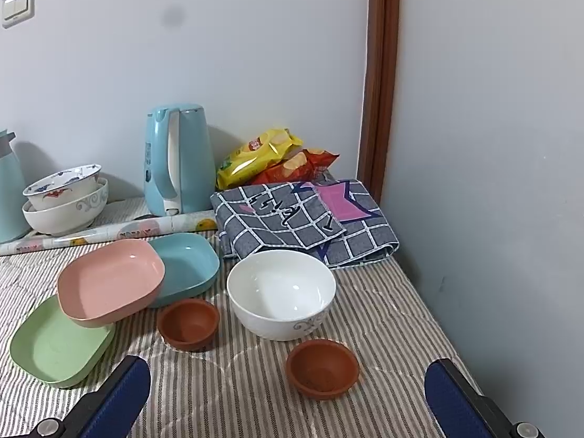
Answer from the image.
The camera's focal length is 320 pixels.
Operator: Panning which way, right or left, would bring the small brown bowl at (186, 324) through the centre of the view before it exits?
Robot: left
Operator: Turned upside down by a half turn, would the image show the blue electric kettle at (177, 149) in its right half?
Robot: yes
